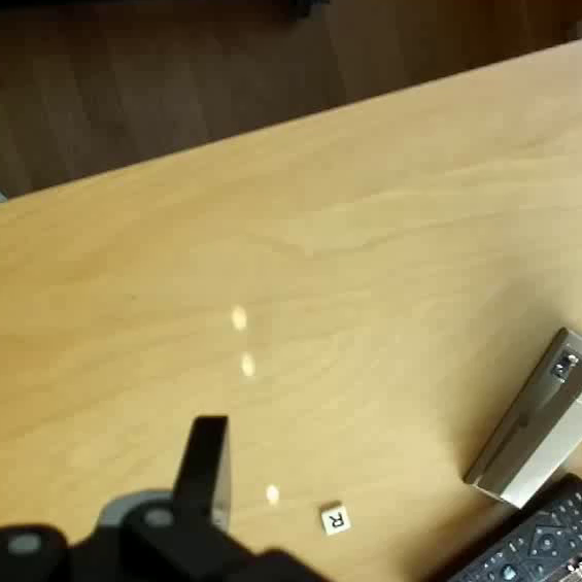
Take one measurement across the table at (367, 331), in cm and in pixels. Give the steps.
Actual span ≈ 35.2 cm
Endpoints: (308, 117), (433, 566)
Span in the image = sqrt((433 - 308)^2 + (566 - 117)^2) = 466 px
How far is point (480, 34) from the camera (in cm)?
128.8
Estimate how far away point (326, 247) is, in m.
0.517
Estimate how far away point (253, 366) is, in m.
0.530
